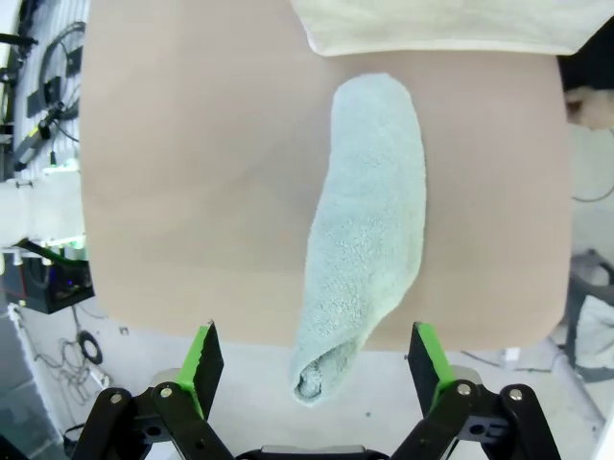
**Question:** Say how far point (x=200, y=159) is from point (x=342, y=280). I need it in cm. Digits only.
**Answer:** 26.5

**Question:** Is point (x=342, y=280) more than 7 cm from where the picture was taken?
**Answer:** Yes.

**Question:** Please give distance of point (x=243, y=68) from point (x=507, y=52). I need it in cm. Digits only.
**Answer:** 26.7

**Question:** How far is point (x=200, y=159) from me, looking through this camera? I need it in cm. Digits only.
**Answer:** 36.0

